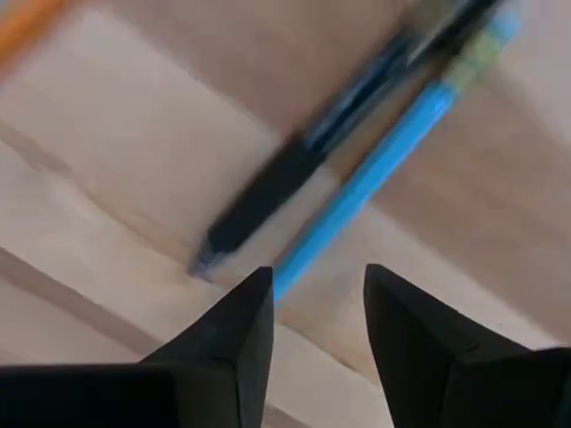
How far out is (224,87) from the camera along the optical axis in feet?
0.317

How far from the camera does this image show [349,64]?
91mm

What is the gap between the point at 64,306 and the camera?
0.453 ft

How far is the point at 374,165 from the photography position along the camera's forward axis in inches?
3.93

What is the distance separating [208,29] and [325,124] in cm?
3.6

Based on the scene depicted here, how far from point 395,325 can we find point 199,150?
0.067m

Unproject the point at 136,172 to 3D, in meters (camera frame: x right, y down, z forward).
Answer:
(-0.043, -0.012, 0.110)

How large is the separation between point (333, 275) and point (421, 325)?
0.052 metres

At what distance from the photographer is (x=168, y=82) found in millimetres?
98

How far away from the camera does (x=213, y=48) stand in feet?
0.304

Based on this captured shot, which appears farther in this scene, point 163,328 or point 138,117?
point 163,328

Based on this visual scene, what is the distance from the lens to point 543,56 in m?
0.086

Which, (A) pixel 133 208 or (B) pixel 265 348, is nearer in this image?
(B) pixel 265 348

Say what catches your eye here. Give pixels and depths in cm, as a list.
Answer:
- black pen (333, 137): 9.8 cm
- blue pen (369, 178): 10.1 cm

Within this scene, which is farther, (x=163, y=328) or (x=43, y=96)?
(x=163, y=328)

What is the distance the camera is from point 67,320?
141mm

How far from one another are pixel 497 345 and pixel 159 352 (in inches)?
2.12

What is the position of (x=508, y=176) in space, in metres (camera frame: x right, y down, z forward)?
(0.058, -0.010, 0.099)
